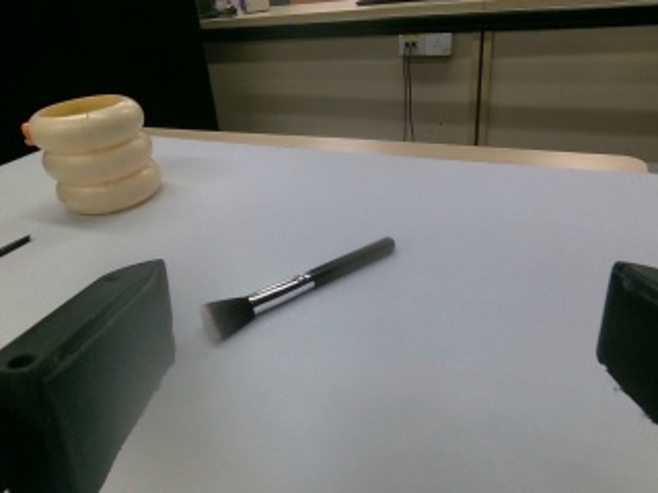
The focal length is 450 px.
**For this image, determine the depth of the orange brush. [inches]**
There isn't an orange brush in this view.

**At what distance from the camera does the brush appear? [inches]**
11.9 in

**What's the camera's distance to pixel (564, 62)? [inches]**
52.2 in

**Tell me the distance from the viewpoint to pixel (447, 212). [inches]**
15.0 in

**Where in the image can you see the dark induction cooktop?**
I can't find the dark induction cooktop in this picture.

